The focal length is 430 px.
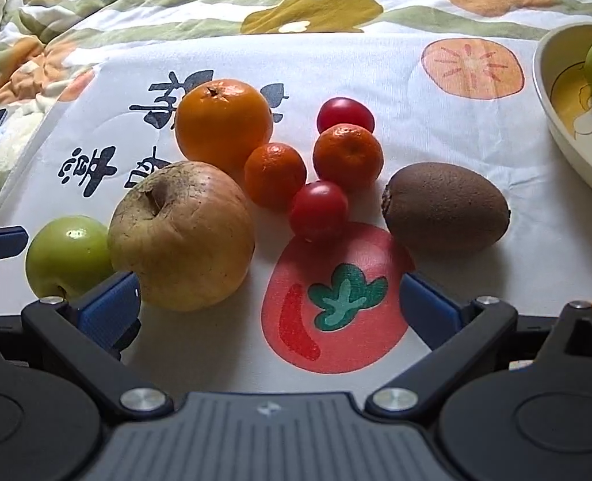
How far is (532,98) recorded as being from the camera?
264mm

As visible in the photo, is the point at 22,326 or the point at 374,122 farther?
the point at 374,122

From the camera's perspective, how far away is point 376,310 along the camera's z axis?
8.17 inches

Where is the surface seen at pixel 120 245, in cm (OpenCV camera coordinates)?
(-7.9, 0.4, 18.2)

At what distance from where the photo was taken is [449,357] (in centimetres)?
7.4

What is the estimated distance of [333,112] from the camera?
252mm

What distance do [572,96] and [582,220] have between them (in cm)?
10.6

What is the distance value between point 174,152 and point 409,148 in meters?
0.159

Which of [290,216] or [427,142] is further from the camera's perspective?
[427,142]

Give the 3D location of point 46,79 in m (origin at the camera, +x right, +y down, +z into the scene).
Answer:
(-0.517, -0.320, 0.733)

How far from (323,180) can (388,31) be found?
477 millimetres

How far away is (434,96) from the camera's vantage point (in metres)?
0.279

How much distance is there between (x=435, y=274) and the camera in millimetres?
212

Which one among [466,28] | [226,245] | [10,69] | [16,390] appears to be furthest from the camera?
[10,69]

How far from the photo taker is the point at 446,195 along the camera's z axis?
197 millimetres

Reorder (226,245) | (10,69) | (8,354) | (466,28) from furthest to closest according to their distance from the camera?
(10,69)
(466,28)
(226,245)
(8,354)

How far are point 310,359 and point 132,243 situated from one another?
0.321 ft

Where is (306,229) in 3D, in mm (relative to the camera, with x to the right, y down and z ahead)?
(5, -5, 220)

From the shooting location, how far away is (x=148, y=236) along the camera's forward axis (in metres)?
0.176

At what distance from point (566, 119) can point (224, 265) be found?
241mm

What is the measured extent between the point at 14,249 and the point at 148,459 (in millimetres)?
197

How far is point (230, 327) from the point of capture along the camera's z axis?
214mm

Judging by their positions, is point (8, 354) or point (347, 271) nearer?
point (8, 354)
